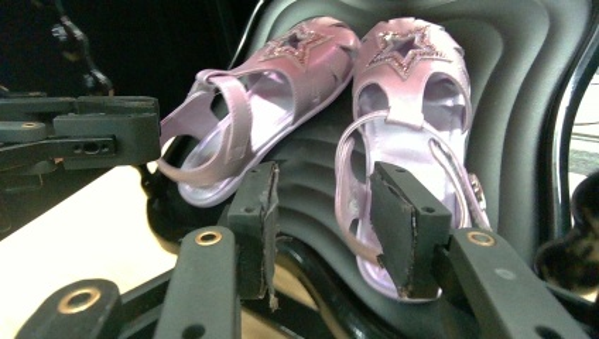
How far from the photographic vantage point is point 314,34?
0.228 meters

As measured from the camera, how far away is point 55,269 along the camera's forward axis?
0.341m

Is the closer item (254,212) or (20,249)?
(254,212)

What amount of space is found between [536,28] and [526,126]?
0.076 m

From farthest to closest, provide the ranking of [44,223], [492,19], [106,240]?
[44,223] → [106,240] → [492,19]

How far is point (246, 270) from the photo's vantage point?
0.077m

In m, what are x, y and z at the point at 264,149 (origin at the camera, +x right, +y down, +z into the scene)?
(-0.024, -0.015, 0.226)

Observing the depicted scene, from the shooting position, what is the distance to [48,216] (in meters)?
0.412

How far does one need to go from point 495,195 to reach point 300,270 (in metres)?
0.117

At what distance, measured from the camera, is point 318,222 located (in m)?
0.195

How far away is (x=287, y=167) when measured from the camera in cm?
22.6

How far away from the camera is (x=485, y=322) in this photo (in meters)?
0.051

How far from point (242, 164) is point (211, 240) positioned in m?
0.143

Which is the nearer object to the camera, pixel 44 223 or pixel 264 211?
pixel 264 211

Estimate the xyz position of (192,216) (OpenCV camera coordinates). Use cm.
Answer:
(-7.8, 3.5, 22.7)

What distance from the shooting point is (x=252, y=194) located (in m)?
0.085

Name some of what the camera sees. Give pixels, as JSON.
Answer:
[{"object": "heel strap", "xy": [226, 127]}]

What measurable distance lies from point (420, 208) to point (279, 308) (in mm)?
222
